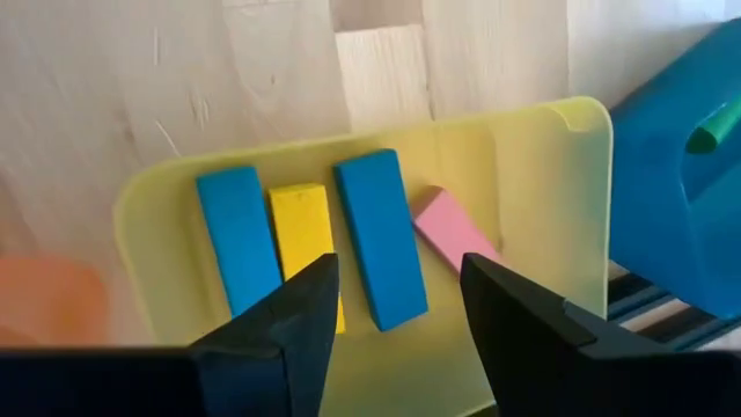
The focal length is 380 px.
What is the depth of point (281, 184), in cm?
18.0
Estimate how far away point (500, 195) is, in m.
0.23
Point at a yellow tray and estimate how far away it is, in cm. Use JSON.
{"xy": [544, 151], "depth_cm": 22.8}
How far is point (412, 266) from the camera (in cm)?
19.6
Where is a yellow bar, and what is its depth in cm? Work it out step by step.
Pixel: (303, 232)
Edge pixels: (276, 234), (330, 224)
Apparent size = sqrt((330 - 276)^2 + (234 - 224)^2) = 55 px
Actual size: about 2.4 cm
Depth = focal length * actual size / apparent size = 380 * 2.4 / 55 = 16.6 cm
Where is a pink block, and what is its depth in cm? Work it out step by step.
Pixel: (450, 232)
Edge pixels: (433, 249), (470, 220)
Apparent size = sqrt((470 - 433)^2 + (249 - 220)^2) = 47 px
Actual size: about 2.7 cm
Depth = focal length * actual size / apparent size = 380 * 2.7 / 47 = 21.8 cm
